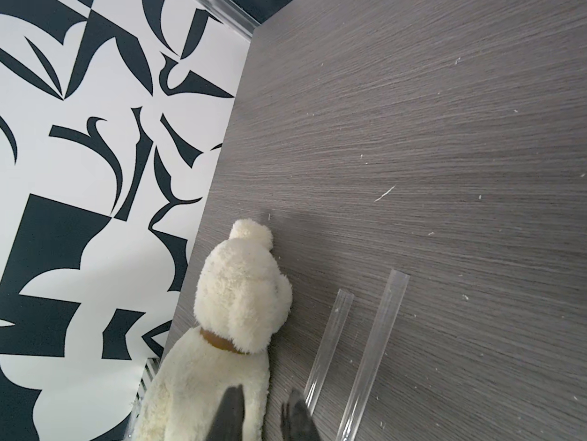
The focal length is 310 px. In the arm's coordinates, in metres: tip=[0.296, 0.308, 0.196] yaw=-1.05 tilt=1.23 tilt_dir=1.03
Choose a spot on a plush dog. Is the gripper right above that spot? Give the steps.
Plush dog: pixel (230, 330)
Where the gripper would land: (516, 409)
Error right in the image ≈ -0.186 m
Error up in the image ≈ 0.060 m
Image right, in the arm's axes = (cos(yaw), sin(yaw)) = (cos(-1.05), sin(-1.05)) = (0.498, -0.867)
Image up, in the arm's axes = (-sin(yaw), cos(yaw)) = (0.867, 0.498)
Move = error right * image right + error up * image up = -0.186 * (0.498, -0.867) + 0.060 * (0.867, 0.498) = (-0.041, 0.191) m
New position = tip + move = (0.296, 0.308) + (-0.041, 0.191) = (0.255, 0.499) m
Distance to move = sqrt((-0.041)^2 + 0.191^2) = 0.195 m
Lined up (within 0.02 m)? 0.195 >= 0.02, so no
